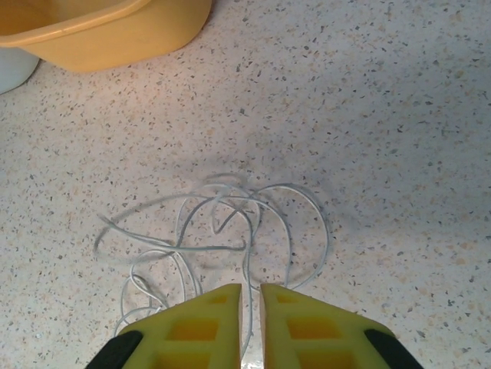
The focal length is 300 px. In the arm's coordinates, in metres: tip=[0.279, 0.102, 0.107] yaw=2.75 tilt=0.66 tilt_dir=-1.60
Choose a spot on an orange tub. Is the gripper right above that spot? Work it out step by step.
Orange tub: at (100, 31)
Where the gripper would land: (292, 266)
Offset right in the image ≈ -0.100 m
Offset up in the image ≈ 0.138 m
Image right, in the arm's axes = (cos(yaw), sin(yaw)) = (cos(2.75), sin(2.75)) = (-0.924, 0.382)
Image up, in the arm's axes = (-sin(yaw), cos(yaw)) = (-0.382, -0.924)
Move = offset right × image right + offset up × image up = -0.100 × (-0.924, 0.382) + 0.138 × (-0.382, -0.924) = (0.040, -0.166) m
Target = tip + move = (0.279, 0.102) + (0.040, -0.166) = (0.319, -0.064) m
Length of the move = √(0.040² + (-0.166)²) = 0.171 m
Lined up (within 0.02 m)? 0.171 ≥ 0.02, so no
